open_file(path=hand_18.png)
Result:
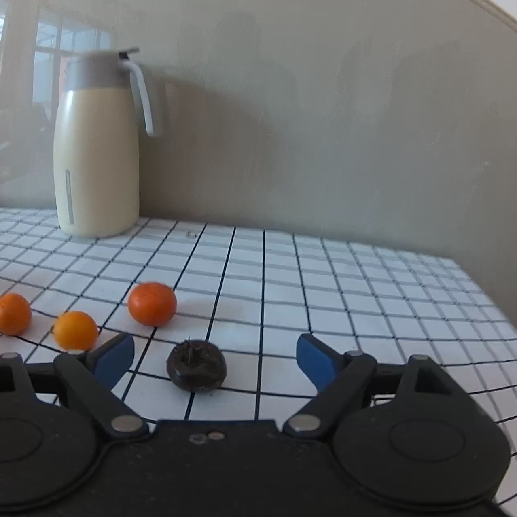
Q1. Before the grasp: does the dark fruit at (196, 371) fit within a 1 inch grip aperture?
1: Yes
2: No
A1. 2

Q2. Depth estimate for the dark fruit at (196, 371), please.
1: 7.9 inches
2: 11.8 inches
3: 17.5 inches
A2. 1

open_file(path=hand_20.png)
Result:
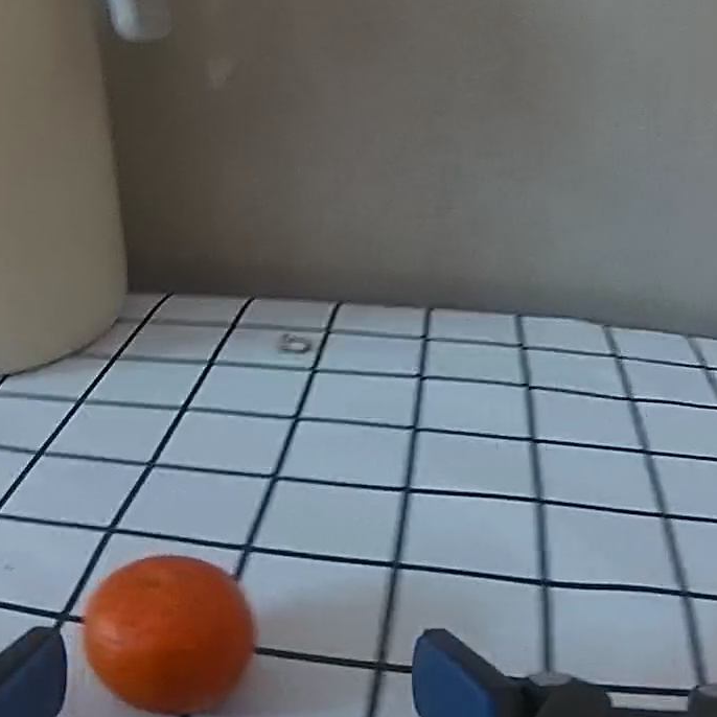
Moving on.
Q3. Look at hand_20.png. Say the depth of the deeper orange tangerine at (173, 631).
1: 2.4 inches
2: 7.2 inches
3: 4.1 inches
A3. 2

